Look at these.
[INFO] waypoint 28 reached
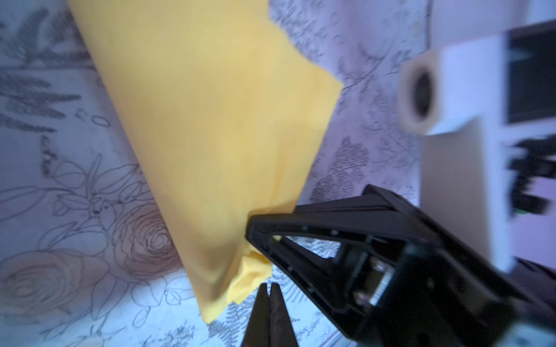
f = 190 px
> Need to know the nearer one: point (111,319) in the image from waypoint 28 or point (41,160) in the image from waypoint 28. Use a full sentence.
Between point (41,160) in the image from waypoint 28 and point (111,319) in the image from waypoint 28, the nearer to the camera turns out to be point (41,160) in the image from waypoint 28.
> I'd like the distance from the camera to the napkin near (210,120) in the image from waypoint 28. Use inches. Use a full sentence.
From the lens, the napkin near (210,120) in the image from waypoint 28 is about 3.3 inches away.
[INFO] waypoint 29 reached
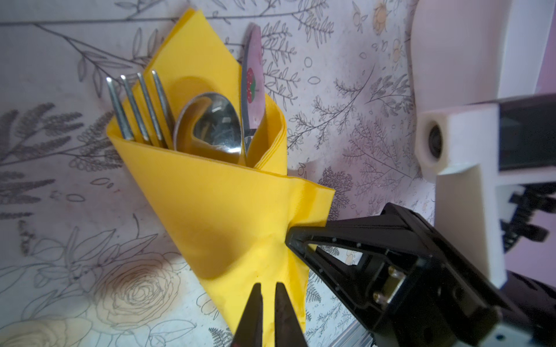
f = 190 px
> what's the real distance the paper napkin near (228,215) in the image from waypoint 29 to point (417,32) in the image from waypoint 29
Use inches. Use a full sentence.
The Euclidean distance from the paper napkin near (228,215) in the image from waypoint 29 to point (417,32) in the image from waypoint 29 measures 8.7 inches.
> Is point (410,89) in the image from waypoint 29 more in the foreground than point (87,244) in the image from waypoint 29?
No
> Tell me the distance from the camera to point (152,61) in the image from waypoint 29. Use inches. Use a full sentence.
Measured from the camera, point (152,61) in the image from waypoint 29 is 3.2 inches away.
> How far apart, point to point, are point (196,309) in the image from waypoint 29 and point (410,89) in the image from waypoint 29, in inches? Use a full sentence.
The 3D distance between point (196,309) in the image from waypoint 29 and point (410,89) in the image from waypoint 29 comes to 10.5 inches.
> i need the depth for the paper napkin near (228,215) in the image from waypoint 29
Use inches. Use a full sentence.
Seen from the camera, the paper napkin near (228,215) in the image from waypoint 29 lies at a depth of 4.1 inches.
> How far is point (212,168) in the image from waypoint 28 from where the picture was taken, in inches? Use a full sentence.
The z-distance from the camera to point (212,168) in the image from waypoint 28 is 3.6 inches.
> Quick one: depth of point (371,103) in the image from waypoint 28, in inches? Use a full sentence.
Measured from the camera, point (371,103) in the image from waypoint 28 is 6.5 inches away.
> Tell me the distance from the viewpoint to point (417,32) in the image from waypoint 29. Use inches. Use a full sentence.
The distance between the lens and point (417,32) in the image from waypoint 29 is 6.8 inches.
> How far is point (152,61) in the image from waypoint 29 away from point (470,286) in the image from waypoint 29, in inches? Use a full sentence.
Going straight from point (152,61) in the image from waypoint 29 to point (470,286) in the image from waypoint 29 covers 7.1 inches.
